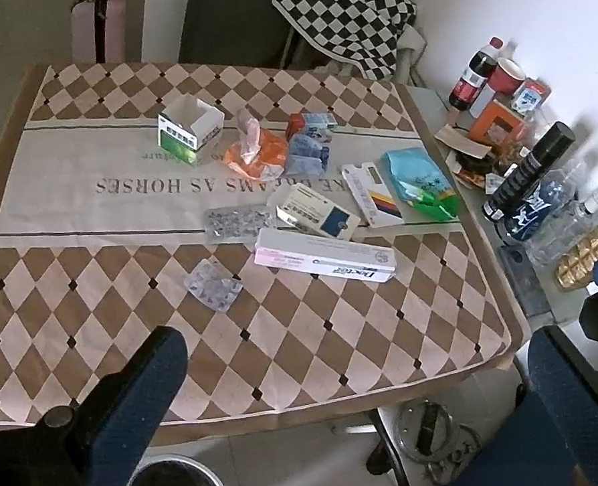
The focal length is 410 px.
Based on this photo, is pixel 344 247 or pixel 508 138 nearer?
pixel 344 247

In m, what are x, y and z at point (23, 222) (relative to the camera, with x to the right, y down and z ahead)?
(-0.438, -0.020, 0.540)

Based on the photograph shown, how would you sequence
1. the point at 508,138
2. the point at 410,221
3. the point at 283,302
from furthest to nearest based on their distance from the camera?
the point at 508,138 → the point at 410,221 → the point at 283,302

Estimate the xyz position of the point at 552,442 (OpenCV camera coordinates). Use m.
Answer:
(0.504, 0.434, 0.662)

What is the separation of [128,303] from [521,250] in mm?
738

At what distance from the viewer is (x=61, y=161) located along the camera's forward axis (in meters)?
0.61

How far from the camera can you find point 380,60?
1.26m

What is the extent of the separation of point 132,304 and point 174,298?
62 mm

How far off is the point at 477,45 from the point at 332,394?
1.00m

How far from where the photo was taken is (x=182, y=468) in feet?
2.87

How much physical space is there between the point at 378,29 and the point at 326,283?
1009mm

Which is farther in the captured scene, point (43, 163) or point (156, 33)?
point (156, 33)

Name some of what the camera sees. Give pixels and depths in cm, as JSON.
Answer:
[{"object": "white-blue box", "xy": [318, 212], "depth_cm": 68.6}, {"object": "checked cloth", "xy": [340, 14], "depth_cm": 121.0}, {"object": "long pink-white box", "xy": [324, 257], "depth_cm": 60.3}, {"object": "open green-white box", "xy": [189, 130], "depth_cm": 61.6}, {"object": "blue-seated chair", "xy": [506, 481], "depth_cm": 64.4}, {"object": "checked tablecloth", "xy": [99, 323], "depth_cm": 50.4}]

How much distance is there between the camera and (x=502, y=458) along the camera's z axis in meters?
0.72

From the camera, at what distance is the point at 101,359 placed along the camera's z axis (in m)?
0.48

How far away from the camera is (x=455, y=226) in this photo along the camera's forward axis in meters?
0.76

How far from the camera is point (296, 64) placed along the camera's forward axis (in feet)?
4.50

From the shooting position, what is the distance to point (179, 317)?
1.774 ft
